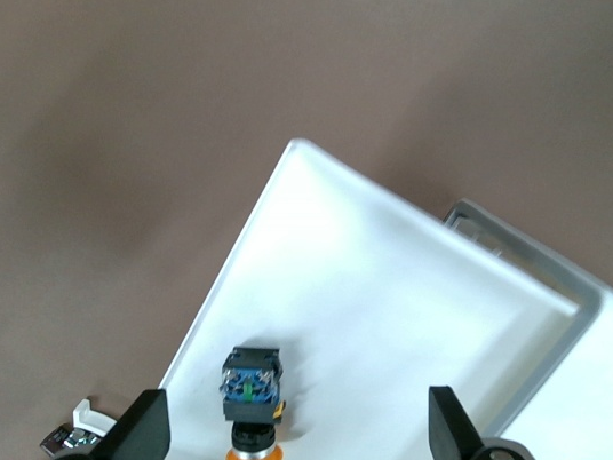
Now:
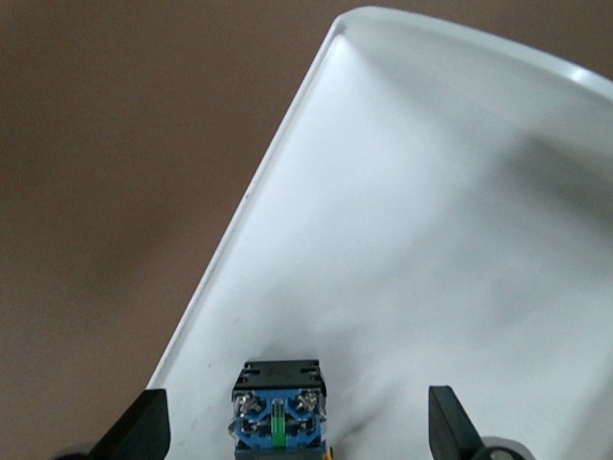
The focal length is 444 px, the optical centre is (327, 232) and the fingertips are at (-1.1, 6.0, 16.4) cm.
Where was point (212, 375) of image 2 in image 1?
[213, 353]
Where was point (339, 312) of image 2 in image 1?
[294, 320]
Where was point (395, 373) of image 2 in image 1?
[330, 359]
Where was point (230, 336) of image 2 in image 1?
[225, 330]
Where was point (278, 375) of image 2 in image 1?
[250, 359]
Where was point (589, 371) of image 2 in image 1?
[455, 371]
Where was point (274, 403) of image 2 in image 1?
[245, 376]
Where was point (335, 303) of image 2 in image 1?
[291, 315]
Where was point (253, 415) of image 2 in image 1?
[233, 382]
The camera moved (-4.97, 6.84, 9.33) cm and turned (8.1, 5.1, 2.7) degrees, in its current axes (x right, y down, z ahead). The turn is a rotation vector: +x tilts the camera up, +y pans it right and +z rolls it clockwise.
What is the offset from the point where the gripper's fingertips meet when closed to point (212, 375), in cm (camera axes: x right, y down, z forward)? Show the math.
In image 1: (213, 353)
Lens distortion: small
With the camera's turn undone = (213, 353) rotated by (-8.1, -5.1, -2.7) degrees = (170, 435)
Disparity in y = 435 - 375 = 60 px
Pixels from centre = 435 - 232 = 203 px
Depth = (focal length * move down - pixels from centre * move ahead) / disparity = (444 * 6.84 - 203 * 9.33) / 60 = (3036.96 - 1893.99) / 60 = 1142.97 / 60 = 19.0 cm
Right of the camera = (x - centre x) * depth / focal length = (212 - 327) * 19.0 / 444 = -4.9 cm
Down from the camera = (y - centre y) * depth / focal length = (375 - 232) * 19.0 / 444 = 6.1 cm
Offset = (right, down, depth) - fingertips = (-4.9, 6.1, 19.0) - (-1.1, 6.0, 16.4) = (-3.8, 0.1, 2.6) cm
Between the fingers? no
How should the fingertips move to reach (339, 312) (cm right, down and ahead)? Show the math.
In image 1: (294, 320)
Lens distortion: small
With the camera's turn undone = (294, 320) rotated by (-8.1, -5.1, -2.7) degrees = (258, 391)
Disparity in x = 258 - 339 = -81 px
Pixels from centre = 258 - 327 = -69 px
Depth = (focal length * move right - pixels from centre * move ahead) / disparity = (444 * (-4.97) - (-69) * 9.33) / (-81) = (-2206.68 - (-643.77)) / (-81) = -1562.91 / (-81) = 19.3 cm
Right of the camera = (x - centre x) * depth / focal length = (339 - 327) * 19.3 / 444 = 0.5 cm
Down from the camera = (y - centre y) * depth / focal length = (312 - 232) * 19.3 / 444 = 3.5 cm
Offset = (right, down, depth) - fingertips = (0.5, 3.5, 19.3) - (-1.1, 6.0, 16.4) = (1.6, -2.5, 2.9) cm
Between the fingers? no
